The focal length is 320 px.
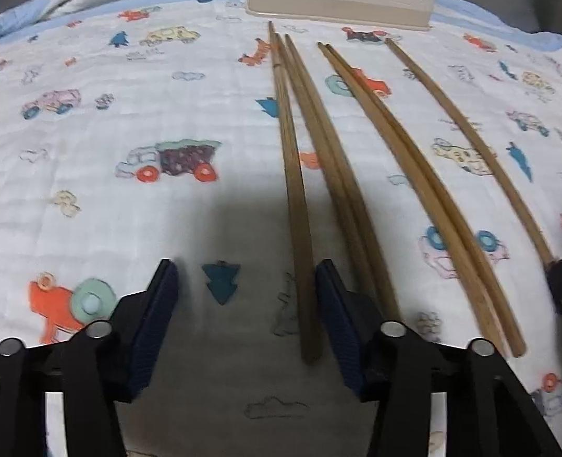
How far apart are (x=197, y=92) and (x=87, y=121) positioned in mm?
73

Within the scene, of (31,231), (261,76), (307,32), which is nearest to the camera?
(31,231)

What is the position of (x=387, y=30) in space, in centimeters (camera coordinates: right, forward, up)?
(10.5, 24.7, 17.9)

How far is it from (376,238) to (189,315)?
8.7cm

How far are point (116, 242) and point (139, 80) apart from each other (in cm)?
12.3

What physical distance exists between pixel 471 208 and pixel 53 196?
22.4cm

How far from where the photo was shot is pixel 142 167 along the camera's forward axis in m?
0.15

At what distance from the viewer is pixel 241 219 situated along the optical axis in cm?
14.2

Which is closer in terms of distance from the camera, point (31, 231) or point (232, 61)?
point (31, 231)

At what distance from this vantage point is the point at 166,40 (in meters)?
0.21

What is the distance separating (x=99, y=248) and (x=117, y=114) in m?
0.09

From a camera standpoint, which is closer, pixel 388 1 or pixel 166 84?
pixel 166 84

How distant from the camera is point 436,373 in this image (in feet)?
0.24

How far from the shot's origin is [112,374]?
2.48 inches

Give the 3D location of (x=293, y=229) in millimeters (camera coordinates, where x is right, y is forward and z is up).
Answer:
(6, 141, -1)

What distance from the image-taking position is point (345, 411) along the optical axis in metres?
0.11

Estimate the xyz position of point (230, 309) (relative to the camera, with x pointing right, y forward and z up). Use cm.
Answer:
(-1.9, 12.2, -3.2)

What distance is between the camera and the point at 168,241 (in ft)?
0.44

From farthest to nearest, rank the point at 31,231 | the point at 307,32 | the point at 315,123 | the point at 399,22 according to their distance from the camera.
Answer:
1. the point at 399,22
2. the point at 307,32
3. the point at 315,123
4. the point at 31,231

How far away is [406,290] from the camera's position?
13.1 cm

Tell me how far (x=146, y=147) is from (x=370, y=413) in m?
0.17

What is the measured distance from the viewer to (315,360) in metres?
0.12

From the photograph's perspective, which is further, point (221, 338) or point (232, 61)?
point (232, 61)
